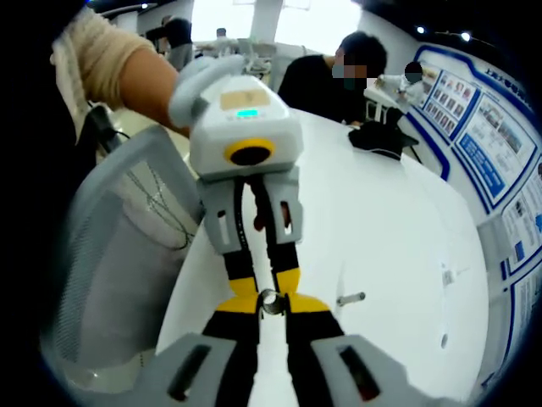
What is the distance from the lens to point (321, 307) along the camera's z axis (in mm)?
81

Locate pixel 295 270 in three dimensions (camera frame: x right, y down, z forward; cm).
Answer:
(1.7, 4.9, 13.8)

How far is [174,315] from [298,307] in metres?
0.20

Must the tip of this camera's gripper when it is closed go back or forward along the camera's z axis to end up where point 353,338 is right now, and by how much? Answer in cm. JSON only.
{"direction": "back", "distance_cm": 7.6}

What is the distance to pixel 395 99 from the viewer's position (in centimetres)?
151.3

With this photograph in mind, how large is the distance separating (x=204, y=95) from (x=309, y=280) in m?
0.26

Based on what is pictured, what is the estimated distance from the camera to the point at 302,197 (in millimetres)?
338

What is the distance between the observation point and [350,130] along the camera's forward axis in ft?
1.85

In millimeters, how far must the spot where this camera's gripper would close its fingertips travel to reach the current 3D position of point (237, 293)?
34

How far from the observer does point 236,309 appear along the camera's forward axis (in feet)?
0.26

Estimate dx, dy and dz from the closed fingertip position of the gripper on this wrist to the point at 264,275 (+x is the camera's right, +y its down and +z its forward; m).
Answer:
(-0.017, 0.033, 0.120)

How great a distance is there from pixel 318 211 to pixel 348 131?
409mm

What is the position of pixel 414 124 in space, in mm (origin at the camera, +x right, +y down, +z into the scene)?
(2753, -1672, 2370)

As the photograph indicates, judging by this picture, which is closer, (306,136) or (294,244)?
(294,244)

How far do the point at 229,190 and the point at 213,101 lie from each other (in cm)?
7.1

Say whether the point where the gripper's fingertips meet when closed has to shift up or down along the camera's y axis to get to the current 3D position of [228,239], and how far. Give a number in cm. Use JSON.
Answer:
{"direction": "up", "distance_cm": 3.9}

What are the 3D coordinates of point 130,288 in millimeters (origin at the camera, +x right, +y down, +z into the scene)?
(-208, 115, 177)

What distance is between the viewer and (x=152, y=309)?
21.4 centimetres

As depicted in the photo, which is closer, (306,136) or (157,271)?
(157,271)

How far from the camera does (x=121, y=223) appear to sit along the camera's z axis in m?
0.18

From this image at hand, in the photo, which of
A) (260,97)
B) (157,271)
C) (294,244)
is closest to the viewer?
(260,97)

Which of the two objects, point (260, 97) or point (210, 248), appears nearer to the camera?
point (260, 97)

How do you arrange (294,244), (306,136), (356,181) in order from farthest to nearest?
(306,136) → (356,181) → (294,244)

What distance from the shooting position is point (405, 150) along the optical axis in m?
2.39

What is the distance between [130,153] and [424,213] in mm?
676

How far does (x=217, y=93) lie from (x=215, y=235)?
0.10 metres

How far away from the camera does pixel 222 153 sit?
0.09 meters
